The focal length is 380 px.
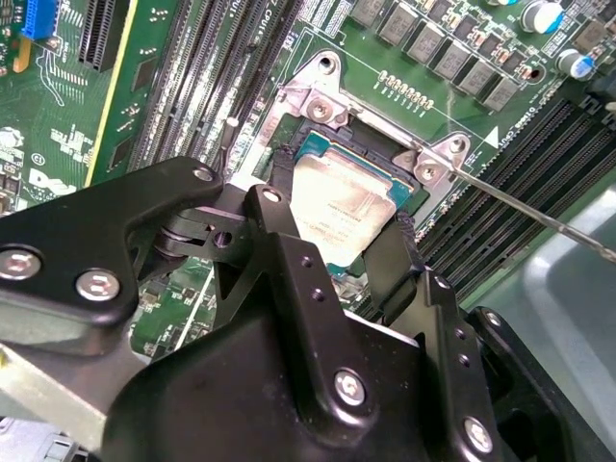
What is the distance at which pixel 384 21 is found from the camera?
11.5cm

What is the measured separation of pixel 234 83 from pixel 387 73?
0.052m

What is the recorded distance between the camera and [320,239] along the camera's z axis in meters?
0.153

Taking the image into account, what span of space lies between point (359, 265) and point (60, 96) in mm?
135

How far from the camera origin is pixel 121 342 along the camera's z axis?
6.5cm

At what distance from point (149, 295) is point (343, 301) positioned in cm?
9.8

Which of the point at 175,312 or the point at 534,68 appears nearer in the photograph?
the point at 534,68

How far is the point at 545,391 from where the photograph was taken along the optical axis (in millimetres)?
92

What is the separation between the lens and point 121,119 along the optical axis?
117mm

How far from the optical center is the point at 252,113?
0.136 metres

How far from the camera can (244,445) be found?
53 mm

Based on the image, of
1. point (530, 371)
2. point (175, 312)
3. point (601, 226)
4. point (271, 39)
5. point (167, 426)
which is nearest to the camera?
point (167, 426)

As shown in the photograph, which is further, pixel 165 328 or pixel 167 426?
pixel 165 328

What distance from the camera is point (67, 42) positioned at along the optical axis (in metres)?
0.126

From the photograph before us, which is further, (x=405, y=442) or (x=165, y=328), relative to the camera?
(x=165, y=328)

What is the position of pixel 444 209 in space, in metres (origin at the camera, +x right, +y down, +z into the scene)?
(0.056, -0.008, 0.156)

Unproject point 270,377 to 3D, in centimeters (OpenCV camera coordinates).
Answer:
(-0.6, 2.5, 6.4)

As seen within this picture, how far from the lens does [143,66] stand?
0.370 feet

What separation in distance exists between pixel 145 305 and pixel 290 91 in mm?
135

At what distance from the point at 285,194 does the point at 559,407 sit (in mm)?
88

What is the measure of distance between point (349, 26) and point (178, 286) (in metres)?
0.139

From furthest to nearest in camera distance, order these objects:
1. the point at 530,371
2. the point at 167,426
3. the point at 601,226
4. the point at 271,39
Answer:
the point at 601,226
the point at 271,39
the point at 530,371
the point at 167,426

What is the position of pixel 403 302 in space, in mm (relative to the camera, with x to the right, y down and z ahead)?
(31, 23, 120)
